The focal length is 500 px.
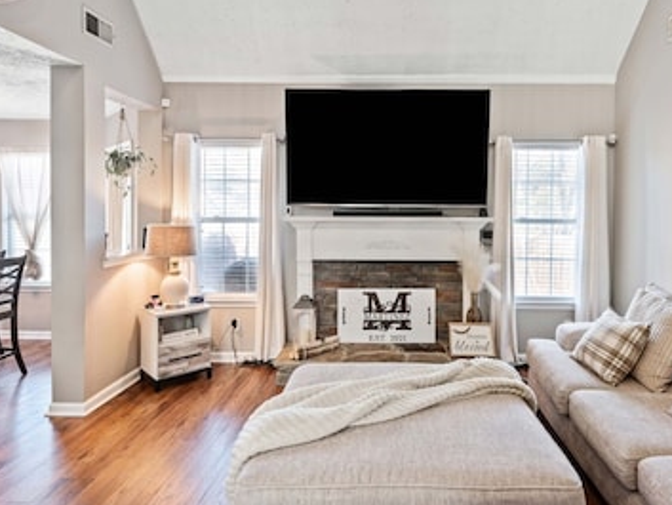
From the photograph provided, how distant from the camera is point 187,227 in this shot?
4367mm

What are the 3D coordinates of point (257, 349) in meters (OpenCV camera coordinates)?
(-0.69, 0.87, 4.76)

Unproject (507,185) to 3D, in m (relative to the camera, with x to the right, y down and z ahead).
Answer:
(1.58, -0.61, 4.34)

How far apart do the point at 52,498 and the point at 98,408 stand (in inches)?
44.6

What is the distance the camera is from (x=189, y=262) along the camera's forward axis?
4823 millimetres

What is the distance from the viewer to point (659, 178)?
3.55m

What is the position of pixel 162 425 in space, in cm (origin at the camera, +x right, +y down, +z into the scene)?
(-113, 114, 355)

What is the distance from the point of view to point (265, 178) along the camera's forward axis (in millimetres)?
4575

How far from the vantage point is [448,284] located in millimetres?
4494

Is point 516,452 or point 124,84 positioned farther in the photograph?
point 124,84

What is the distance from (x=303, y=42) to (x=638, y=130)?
2.94 metres

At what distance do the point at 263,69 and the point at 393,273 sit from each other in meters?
2.20

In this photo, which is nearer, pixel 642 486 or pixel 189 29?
pixel 642 486

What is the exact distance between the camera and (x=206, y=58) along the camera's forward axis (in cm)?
445

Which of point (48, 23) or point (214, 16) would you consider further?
point (214, 16)

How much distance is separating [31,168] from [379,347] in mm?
4373

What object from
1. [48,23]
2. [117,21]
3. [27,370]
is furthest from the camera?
[27,370]

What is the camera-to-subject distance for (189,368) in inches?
170

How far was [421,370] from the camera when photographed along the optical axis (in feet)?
8.81

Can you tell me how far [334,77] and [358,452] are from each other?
3456 millimetres

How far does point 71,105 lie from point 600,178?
426cm

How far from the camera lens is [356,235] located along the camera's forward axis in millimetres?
4523

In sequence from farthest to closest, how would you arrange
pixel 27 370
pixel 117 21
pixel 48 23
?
pixel 27 370 → pixel 117 21 → pixel 48 23
